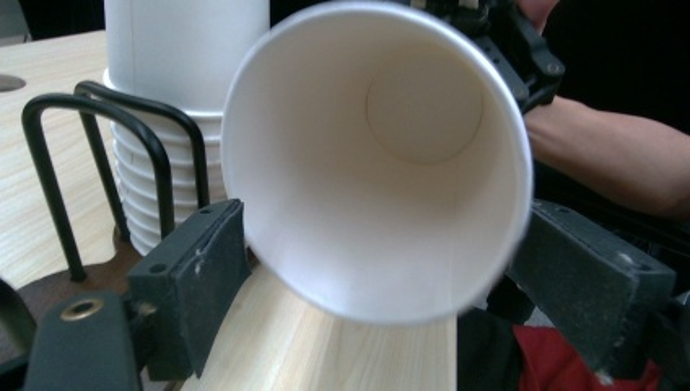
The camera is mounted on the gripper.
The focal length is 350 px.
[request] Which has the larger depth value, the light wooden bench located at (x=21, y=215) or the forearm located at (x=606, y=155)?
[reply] The forearm
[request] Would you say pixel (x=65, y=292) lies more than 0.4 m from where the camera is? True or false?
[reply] False
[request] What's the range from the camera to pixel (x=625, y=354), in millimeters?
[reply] Approx. 66 mm
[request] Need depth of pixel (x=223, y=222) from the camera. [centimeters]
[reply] Approx. 8.5 cm
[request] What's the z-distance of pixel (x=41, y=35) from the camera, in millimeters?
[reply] Approx. 1127 mm
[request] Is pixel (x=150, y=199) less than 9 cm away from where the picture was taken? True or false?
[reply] False
